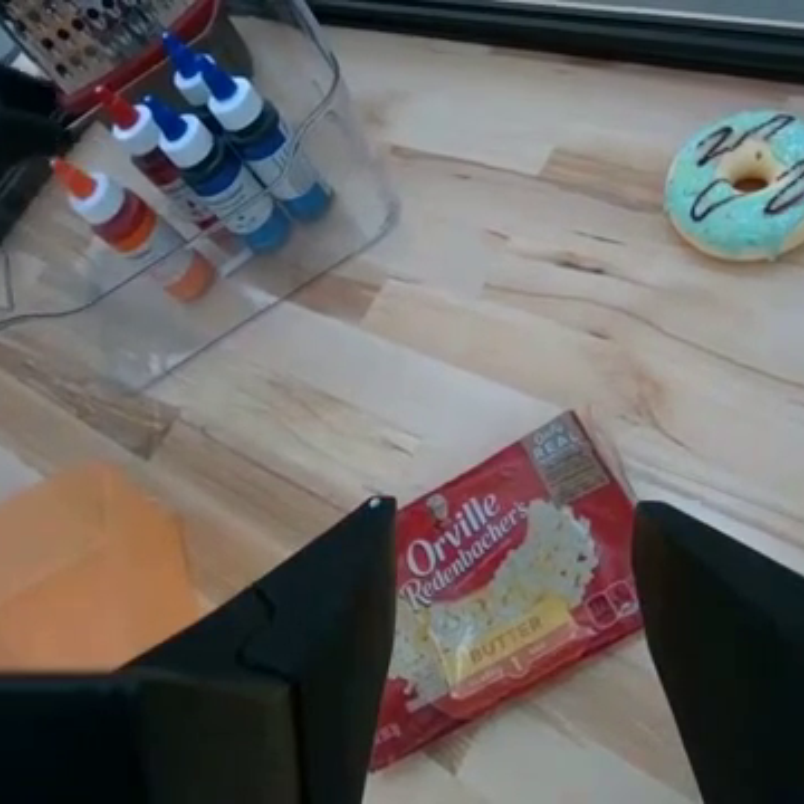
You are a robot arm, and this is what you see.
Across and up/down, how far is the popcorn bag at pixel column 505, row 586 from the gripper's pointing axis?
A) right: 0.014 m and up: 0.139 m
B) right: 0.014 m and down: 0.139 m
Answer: B
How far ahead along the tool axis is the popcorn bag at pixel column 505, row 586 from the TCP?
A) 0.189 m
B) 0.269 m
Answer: A
